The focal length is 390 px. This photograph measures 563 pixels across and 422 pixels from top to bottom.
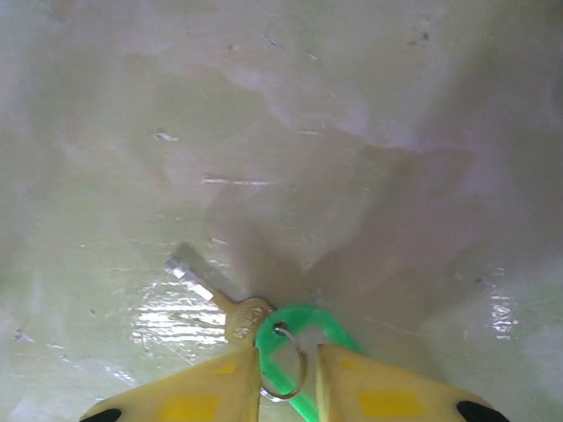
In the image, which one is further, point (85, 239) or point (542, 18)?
point (85, 239)

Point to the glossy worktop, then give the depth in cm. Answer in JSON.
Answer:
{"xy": [279, 113], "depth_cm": 8.9}

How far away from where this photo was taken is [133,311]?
0.340 feet

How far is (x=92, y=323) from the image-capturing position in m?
0.107

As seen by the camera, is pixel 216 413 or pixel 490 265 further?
pixel 490 265

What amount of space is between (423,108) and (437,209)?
22 mm

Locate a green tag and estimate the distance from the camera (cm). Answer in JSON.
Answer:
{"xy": [310, 324], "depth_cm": 9.5}

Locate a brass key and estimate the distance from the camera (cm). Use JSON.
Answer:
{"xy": [217, 303], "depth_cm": 9.9}

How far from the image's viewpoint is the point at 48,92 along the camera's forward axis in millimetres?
97

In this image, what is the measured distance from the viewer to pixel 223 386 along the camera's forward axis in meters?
0.072

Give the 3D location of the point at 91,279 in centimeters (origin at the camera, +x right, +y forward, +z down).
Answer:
(-5.1, 10.4, 1.9)

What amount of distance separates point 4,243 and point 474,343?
0.412 feet

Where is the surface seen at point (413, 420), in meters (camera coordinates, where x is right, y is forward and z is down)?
(0.021, 0.060, 0.033)

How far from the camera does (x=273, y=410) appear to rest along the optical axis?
0.102 metres

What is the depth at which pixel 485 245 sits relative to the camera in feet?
0.282

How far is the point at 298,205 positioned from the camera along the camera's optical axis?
91mm

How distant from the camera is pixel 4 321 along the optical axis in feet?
0.366

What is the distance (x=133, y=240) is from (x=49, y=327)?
39mm

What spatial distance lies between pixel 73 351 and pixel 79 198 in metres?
0.045

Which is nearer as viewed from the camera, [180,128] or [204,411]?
[204,411]
